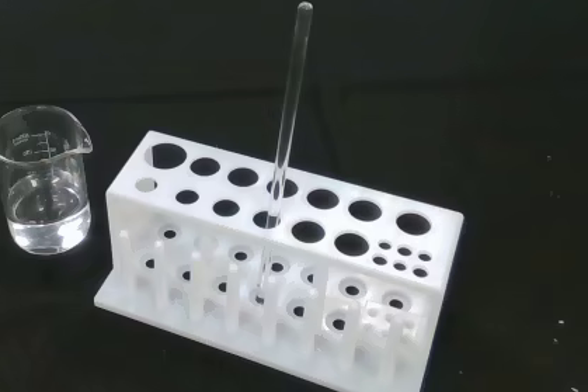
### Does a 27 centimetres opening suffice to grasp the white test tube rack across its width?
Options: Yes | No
Yes

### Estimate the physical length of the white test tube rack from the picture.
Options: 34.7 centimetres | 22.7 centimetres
22.7 centimetres

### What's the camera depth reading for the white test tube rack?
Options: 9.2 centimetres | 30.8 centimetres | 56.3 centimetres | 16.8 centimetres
56.3 centimetres

